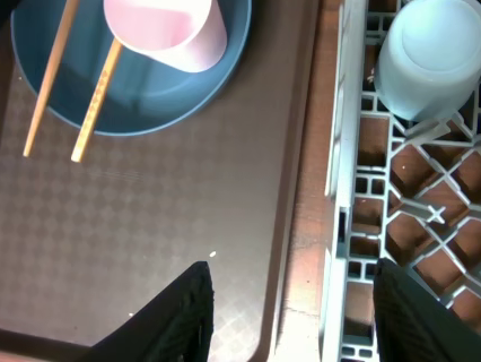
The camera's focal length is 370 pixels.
Estimate how much forward motion is left before the fingertips draw even with the light-blue bowl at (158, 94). 25.0 cm
how far is the light-blue bowl off the gripper centerline, left or right? Left by 11.5 cm
The pale-pink cup is on the left or the right of the end effector? Left
